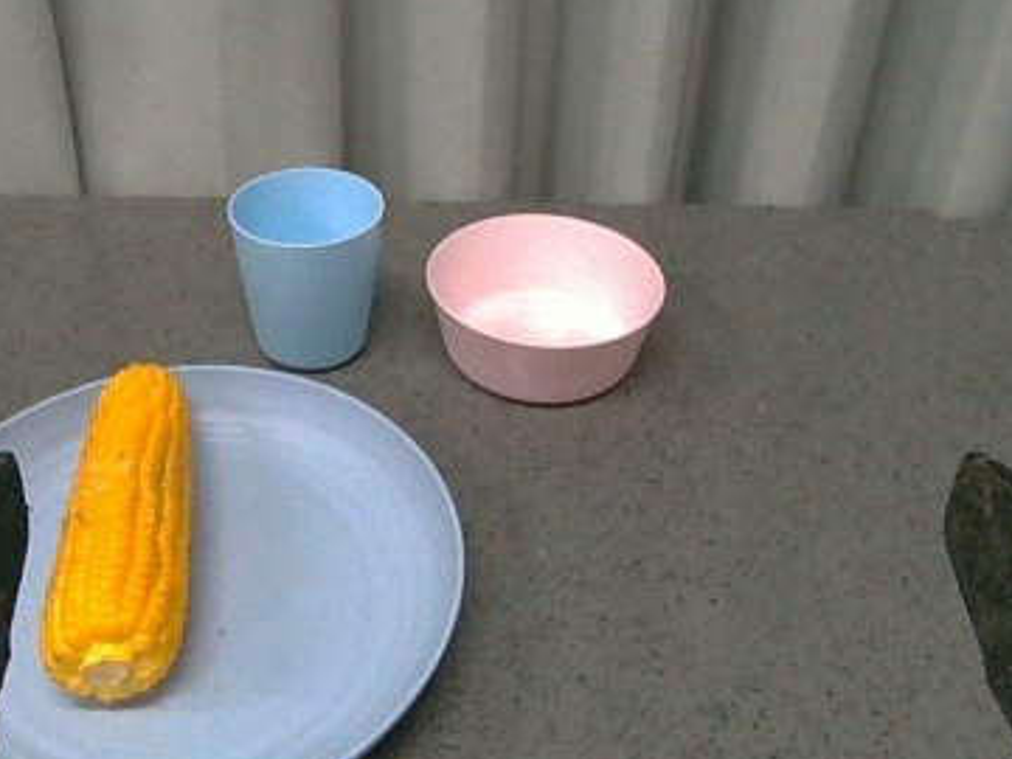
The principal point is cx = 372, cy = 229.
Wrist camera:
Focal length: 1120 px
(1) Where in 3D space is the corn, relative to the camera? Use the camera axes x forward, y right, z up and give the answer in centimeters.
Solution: 38.1, -8.7, -12.5
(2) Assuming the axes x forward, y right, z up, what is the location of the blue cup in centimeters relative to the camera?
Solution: 58.8, -3.6, 0.3
